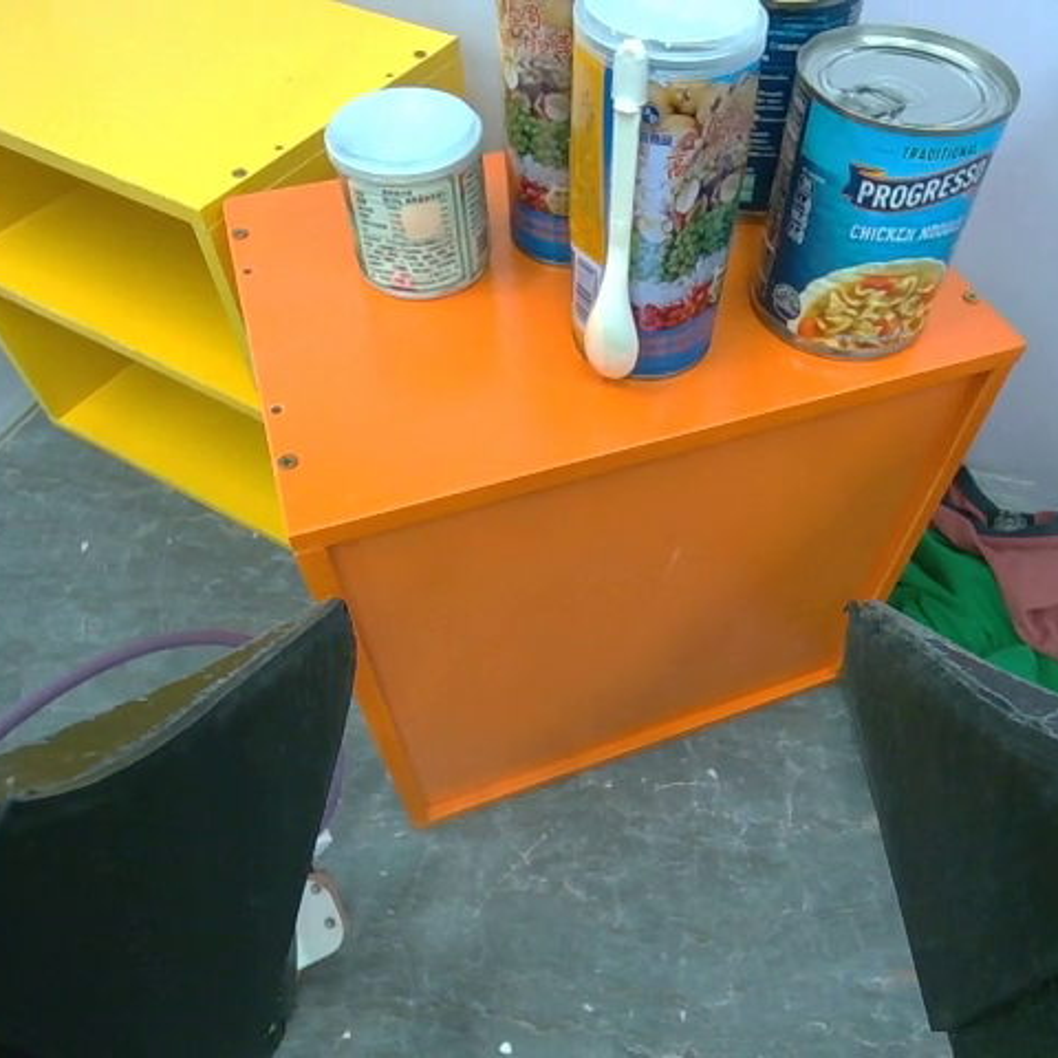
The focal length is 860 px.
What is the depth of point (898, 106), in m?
0.325
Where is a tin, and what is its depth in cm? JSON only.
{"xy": [799, 31], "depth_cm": 38.0}
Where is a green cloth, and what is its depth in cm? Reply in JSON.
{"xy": [946, 589], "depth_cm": 69.1}
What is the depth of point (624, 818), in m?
0.610
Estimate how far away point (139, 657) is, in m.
0.672
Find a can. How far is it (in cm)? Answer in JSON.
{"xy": [898, 115], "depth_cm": 32.1}
